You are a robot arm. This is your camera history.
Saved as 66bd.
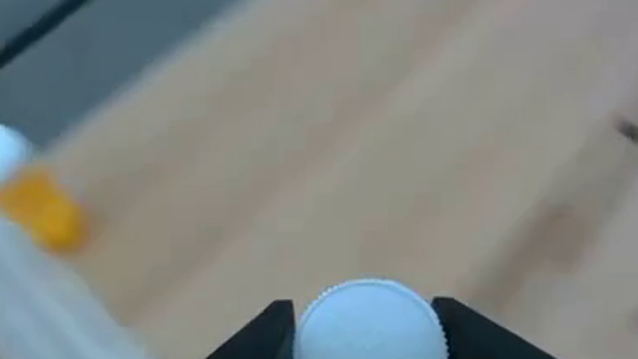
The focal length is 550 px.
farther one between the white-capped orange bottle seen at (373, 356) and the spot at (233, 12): the spot at (233, 12)
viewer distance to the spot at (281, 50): 29.3 centimetres
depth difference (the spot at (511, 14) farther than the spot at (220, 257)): 6.2 centimetres
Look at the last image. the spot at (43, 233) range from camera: 23.2 centimetres
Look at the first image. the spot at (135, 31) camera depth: 173.2 centimetres
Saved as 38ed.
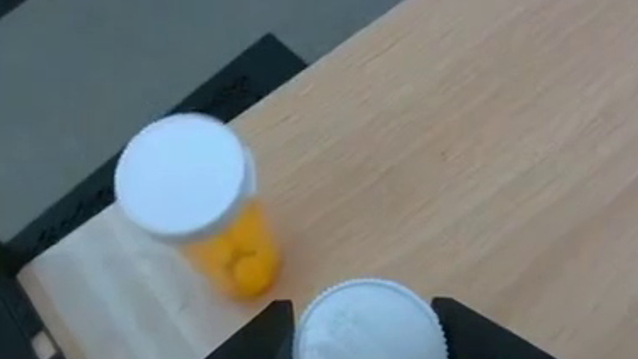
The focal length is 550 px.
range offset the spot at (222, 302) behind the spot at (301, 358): 6.4 centimetres
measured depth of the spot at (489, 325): 9.1 centimetres
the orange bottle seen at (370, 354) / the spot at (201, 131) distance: 5.3 centimetres
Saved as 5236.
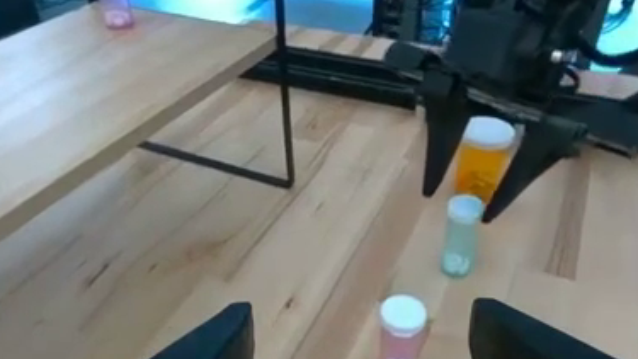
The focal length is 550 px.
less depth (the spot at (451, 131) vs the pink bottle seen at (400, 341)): the pink bottle seen at (400, 341)
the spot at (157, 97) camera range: 35.7 centimetres
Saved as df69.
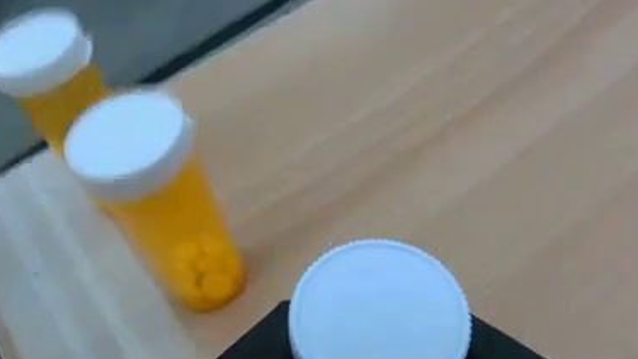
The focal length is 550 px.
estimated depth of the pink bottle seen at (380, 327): 8.3 centimetres
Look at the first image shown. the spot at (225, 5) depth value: 175.8 centimetres
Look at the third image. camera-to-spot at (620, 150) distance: 32.9 centimetres
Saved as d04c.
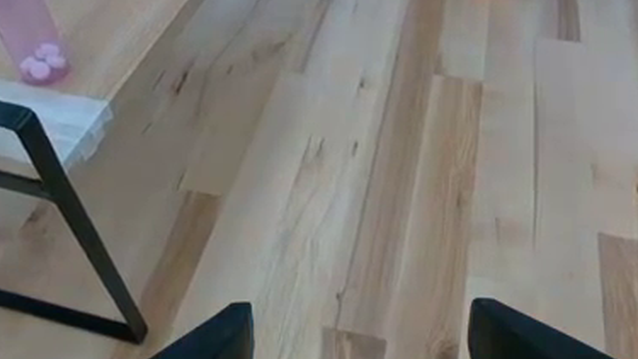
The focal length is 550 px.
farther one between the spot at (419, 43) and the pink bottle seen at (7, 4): the spot at (419, 43)
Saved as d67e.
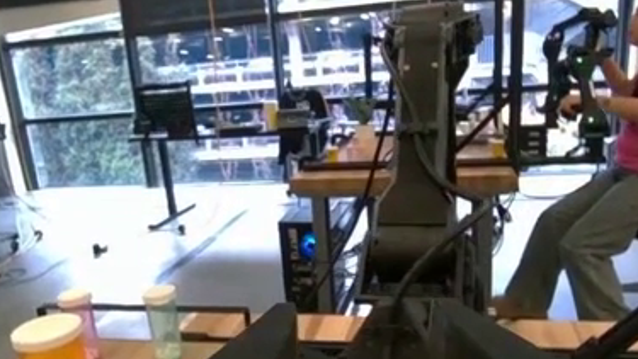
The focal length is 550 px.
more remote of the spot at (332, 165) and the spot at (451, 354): the spot at (332, 165)
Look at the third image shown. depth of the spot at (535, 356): 7.8 centimetres
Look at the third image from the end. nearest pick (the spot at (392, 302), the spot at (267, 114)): the spot at (392, 302)
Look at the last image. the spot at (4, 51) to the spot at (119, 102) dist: 114.6 centimetres
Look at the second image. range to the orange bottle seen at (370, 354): 8.8 centimetres
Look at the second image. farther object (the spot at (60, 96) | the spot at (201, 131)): the spot at (60, 96)
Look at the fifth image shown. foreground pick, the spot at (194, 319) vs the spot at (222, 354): the spot at (222, 354)
